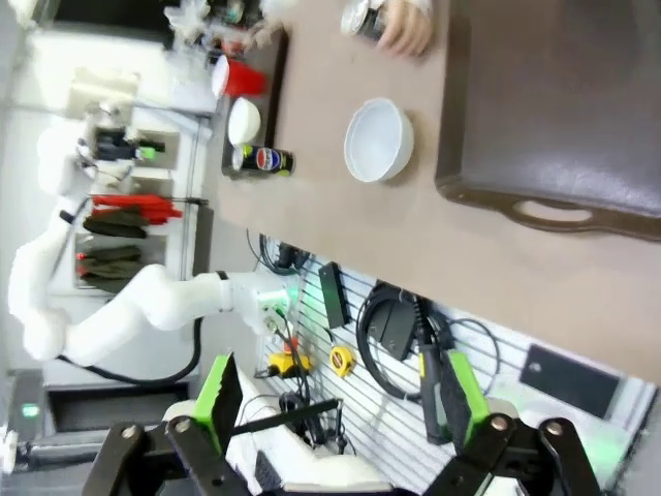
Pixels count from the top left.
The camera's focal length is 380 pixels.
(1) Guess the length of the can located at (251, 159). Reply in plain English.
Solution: In real life, the can located at (251, 159) is about 124 mm long.
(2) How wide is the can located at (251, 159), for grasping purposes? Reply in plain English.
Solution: The breadth of the can located at (251, 159) is about 50 mm.
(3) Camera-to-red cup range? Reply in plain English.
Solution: The red cup sits 779 mm from the camera.
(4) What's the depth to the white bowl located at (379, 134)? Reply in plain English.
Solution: The camera is separated from the white bowl located at (379, 134) by 521 mm.
